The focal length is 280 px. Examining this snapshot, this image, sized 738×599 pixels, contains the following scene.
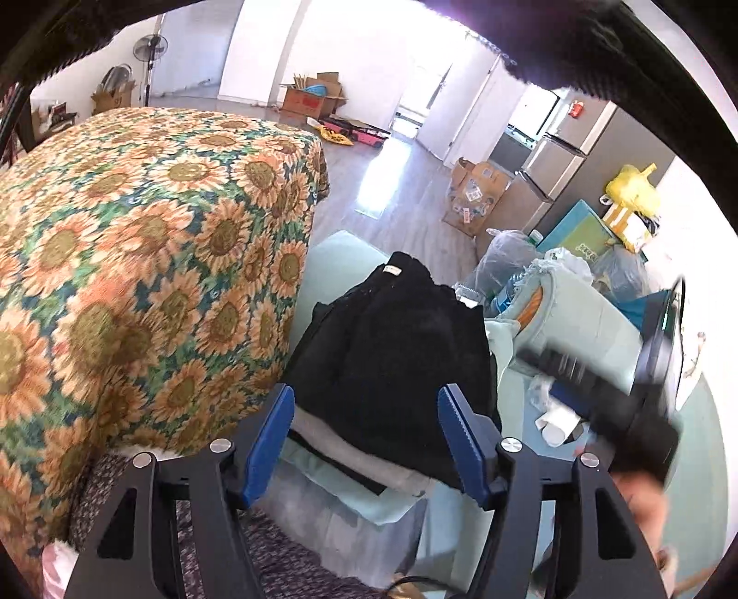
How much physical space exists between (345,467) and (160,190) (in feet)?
1.625

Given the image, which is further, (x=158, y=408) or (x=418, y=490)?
(x=418, y=490)

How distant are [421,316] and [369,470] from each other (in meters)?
0.267

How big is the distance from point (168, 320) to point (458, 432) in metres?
0.229

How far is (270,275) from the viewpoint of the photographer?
14.02 inches

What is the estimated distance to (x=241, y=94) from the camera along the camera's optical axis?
2.474 meters

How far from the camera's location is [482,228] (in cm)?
195.0

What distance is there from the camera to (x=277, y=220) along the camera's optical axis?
0.335 meters

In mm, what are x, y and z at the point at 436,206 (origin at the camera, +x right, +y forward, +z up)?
(622, 2267, 934)

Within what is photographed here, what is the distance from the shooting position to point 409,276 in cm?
46.7

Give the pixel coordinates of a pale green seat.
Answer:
(341, 249)

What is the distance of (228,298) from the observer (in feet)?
0.900

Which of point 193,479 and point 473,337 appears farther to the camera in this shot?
point 473,337

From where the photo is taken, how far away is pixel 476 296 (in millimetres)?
1316

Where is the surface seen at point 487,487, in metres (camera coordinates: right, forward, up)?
(0.040, 0.073, -0.055)

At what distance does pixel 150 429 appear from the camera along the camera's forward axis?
234 mm

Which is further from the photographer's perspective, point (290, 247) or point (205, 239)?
point (290, 247)

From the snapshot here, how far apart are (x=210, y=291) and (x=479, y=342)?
0.374 m

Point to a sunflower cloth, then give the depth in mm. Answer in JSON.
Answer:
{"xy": [152, 240], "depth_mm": 168}
